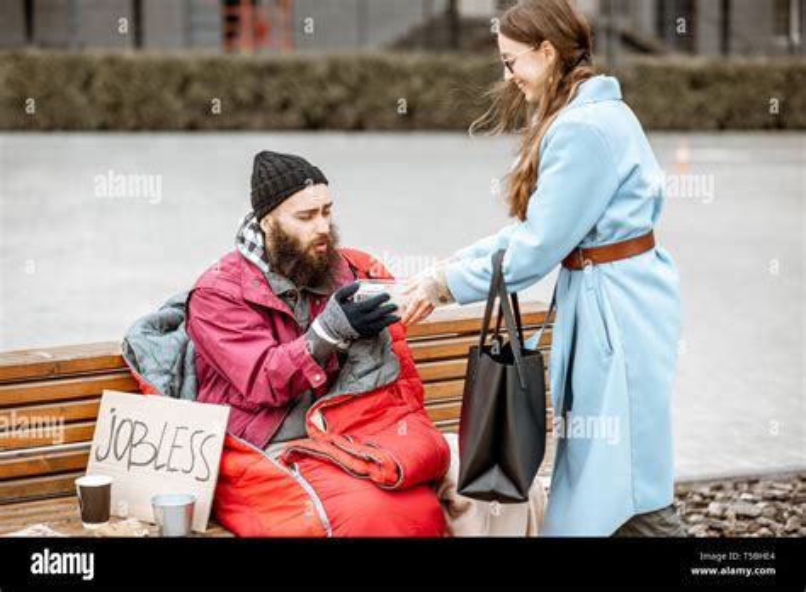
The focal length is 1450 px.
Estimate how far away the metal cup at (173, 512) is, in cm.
407.8
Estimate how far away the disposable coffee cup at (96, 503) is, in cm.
419.9
